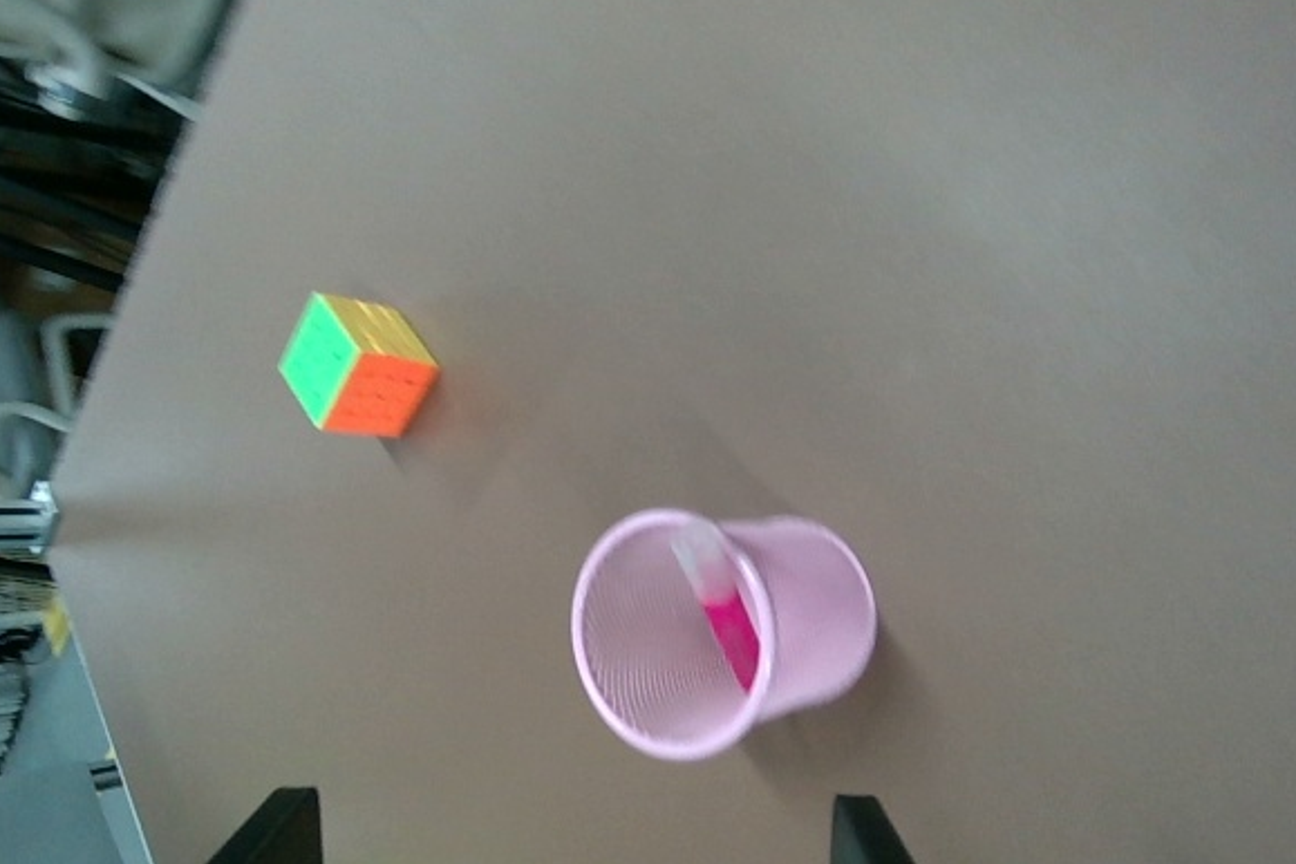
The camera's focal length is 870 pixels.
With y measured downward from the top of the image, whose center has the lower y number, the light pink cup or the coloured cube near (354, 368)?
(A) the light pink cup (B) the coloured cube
(B) the coloured cube
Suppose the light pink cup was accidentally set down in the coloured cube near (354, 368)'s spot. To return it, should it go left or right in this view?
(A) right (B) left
(A) right
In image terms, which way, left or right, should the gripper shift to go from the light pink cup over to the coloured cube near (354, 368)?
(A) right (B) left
(B) left
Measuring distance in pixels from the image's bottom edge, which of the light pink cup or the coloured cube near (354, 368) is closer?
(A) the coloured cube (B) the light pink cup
(B) the light pink cup
